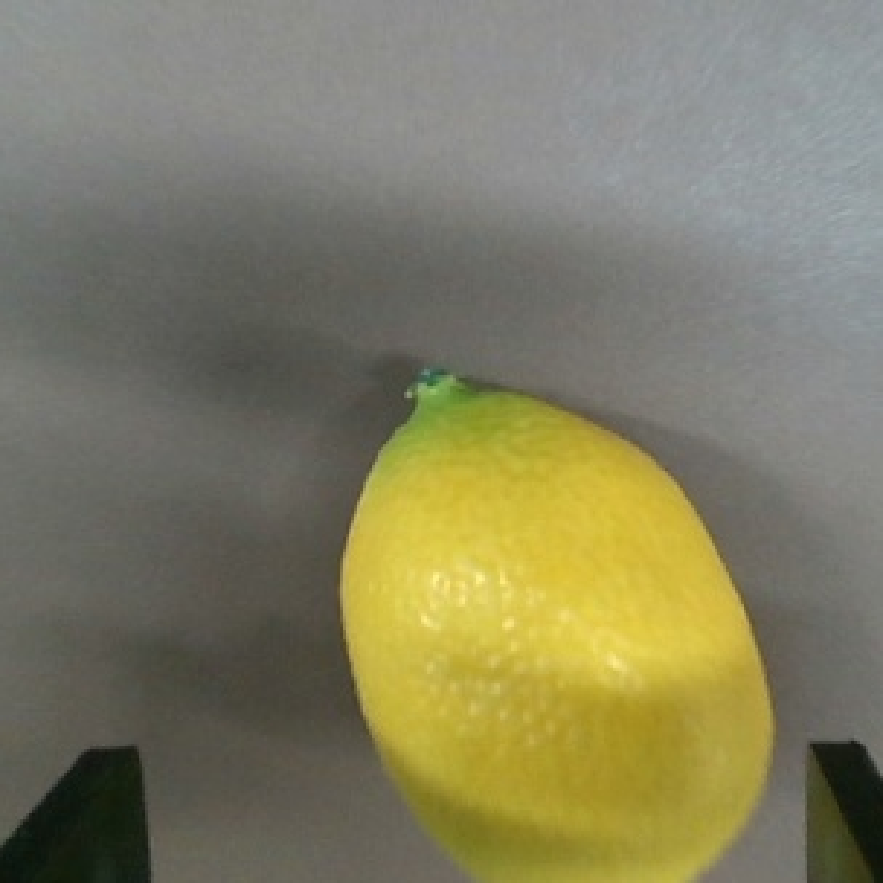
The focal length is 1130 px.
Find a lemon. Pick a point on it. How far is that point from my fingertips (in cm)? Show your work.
Where the fingertips would meet: pixel (479, 762), depth ≈ 16.4 cm
Lemon: pixel (550, 637), depth ≈ 15.7 cm
Forward = object depth - fingertip depth = 15.7 - 16.4 = -0.7 cm
Right of the fingertips ≈ 1.0 cm
Down from the fingertips ≈ -2.0 cm
Total distance = √(forward² + right² + down²) = √((-0.7)² + 1.0² + (-2.0)²) = 2.3 cm
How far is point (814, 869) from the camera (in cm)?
14.6
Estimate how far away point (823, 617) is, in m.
0.213
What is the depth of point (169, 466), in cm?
22.0
